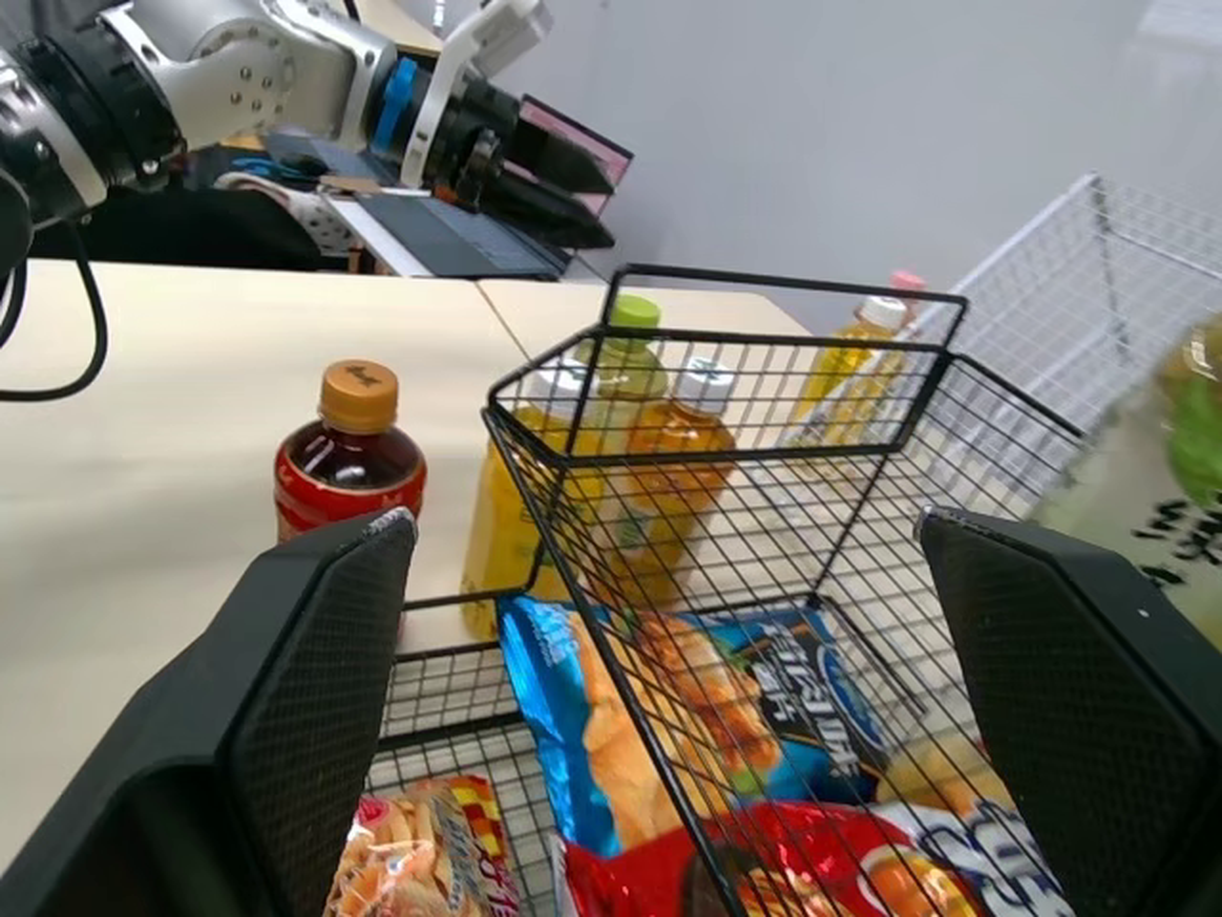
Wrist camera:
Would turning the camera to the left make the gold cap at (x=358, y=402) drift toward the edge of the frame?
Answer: no
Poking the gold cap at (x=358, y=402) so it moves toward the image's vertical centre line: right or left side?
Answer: left
